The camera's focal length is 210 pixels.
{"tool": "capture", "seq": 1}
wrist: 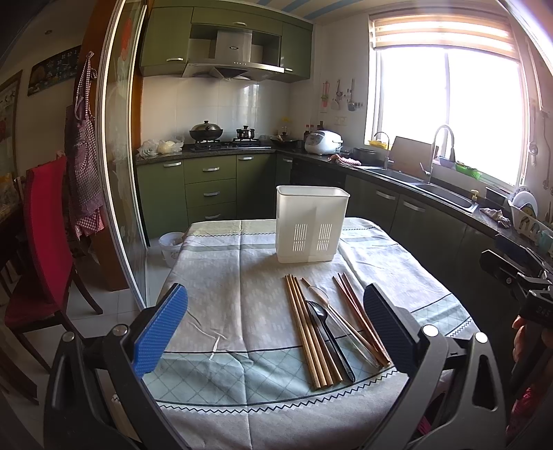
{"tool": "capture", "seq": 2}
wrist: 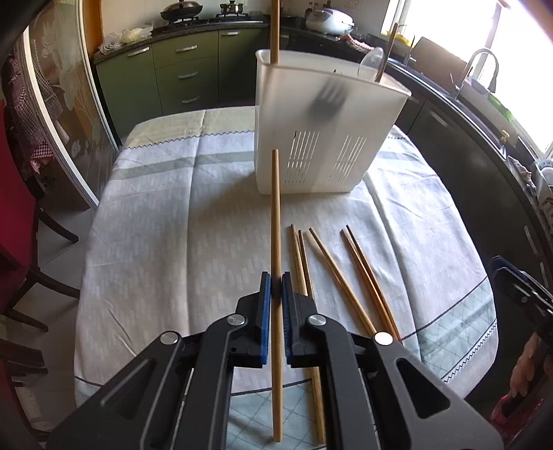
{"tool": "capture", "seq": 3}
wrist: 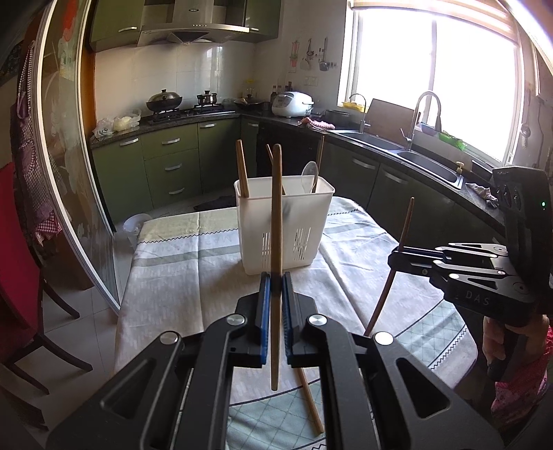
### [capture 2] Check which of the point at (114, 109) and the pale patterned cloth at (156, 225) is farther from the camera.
That's the point at (114, 109).

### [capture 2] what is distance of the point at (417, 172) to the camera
Depth: 32.8 centimeters.

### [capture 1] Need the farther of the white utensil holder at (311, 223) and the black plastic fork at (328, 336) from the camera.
The white utensil holder.

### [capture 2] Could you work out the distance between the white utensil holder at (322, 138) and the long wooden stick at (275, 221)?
Somewhere around 10.4 centimeters.

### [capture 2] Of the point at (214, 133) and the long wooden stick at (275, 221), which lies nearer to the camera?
That would be the long wooden stick at (275, 221).

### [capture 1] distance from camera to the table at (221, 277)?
It's roughly 40.5 centimeters from the lens.

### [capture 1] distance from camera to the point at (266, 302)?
That's 35.2 centimeters.

